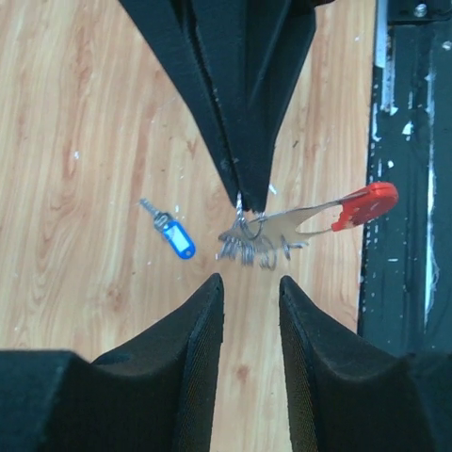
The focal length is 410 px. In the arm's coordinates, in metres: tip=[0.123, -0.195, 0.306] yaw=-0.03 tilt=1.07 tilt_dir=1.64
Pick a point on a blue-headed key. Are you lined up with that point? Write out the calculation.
Blue-headed key: pixel (169, 230)
Spot straight below the gripper: (301, 298)
Offset right in the picture ≈ -0.149 m
Offset up in the picture ≈ 0.076 m
Picture right, in the arm's axes = (cos(yaw), sin(yaw)) = (cos(-0.03), sin(-0.03)) = (1.000, -0.030)
Picture up, in the arm's axes = (-sin(yaw), cos(yaw)) = (0.030, 1.000)
Move = offset right × picture right + offset up × picture up = -0.149 × (1.000, -0.030) + 0.076 × (0.030, 1.000) = (-0.147, 0.080) m
Goal = tip + move = (0.123, -0.195) + (-0.147, 0.080) = (-0.024, -0.115) m
Length of the move = √((-0.147)² + 0.080²) = 0.167 m
Lined up (within 0.02 m)? 0.167 ≥ 0.02, so no
